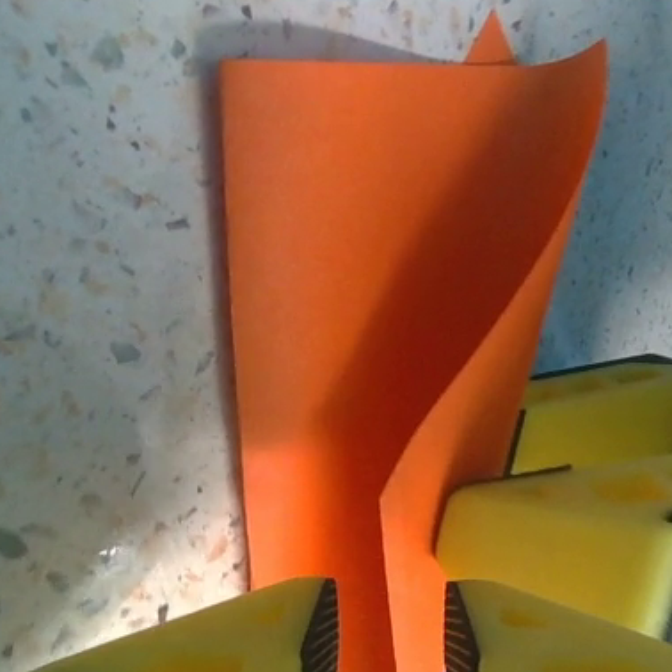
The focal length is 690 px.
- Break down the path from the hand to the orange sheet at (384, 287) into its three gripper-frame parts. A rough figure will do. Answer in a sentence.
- The move that takes the tool tip to the orange sheet at (384, 287), in its own frame, is 2 millimeters left, 30 millimeters up and 42 millimeters forward.
